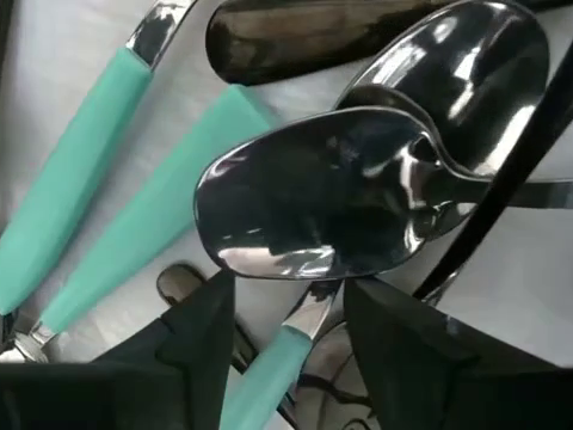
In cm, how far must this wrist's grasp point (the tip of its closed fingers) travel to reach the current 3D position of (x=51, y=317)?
8.3

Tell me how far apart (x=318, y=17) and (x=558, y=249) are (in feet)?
0.233

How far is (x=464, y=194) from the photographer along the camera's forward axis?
0.080m

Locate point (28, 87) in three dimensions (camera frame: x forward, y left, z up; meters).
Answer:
(0.106, 0.076, 0.037)

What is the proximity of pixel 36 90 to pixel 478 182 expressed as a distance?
0.117m

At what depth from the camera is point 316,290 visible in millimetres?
100

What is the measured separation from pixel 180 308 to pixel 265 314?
0.127ft

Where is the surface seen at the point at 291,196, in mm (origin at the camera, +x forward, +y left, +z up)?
(83, -1, 4)

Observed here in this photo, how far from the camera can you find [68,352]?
0.469ft

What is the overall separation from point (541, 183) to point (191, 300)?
0.245 feet

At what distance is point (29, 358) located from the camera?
14.2 cm

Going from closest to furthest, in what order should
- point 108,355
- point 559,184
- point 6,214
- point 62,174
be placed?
point 108,355 → point 559,184 → point 62,174 → point 6,214

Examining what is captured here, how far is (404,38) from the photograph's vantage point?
0.241 feet

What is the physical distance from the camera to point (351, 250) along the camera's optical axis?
8.6cm

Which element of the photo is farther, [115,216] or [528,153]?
[115,216]

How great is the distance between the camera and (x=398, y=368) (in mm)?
77

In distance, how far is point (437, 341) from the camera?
67 mm

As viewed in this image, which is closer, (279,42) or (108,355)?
(108,355)

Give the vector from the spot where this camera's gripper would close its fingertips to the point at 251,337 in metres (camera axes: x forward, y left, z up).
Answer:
(0.006, 0.011, -0.018)

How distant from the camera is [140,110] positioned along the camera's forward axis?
0.099 metres

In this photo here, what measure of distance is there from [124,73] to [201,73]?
19 mm

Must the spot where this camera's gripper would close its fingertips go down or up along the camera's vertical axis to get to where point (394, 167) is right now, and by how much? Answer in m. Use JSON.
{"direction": "up", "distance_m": 0.029}

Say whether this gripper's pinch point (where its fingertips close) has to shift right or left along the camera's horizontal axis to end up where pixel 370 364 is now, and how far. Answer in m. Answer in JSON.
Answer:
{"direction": "right", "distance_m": 0.019}

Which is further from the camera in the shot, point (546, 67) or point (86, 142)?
point (86, 142)

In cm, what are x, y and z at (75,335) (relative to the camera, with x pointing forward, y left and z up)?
(13.8, 8.0, -4.5)

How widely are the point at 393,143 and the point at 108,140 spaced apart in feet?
0.235

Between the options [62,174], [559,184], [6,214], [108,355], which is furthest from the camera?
[6,214]
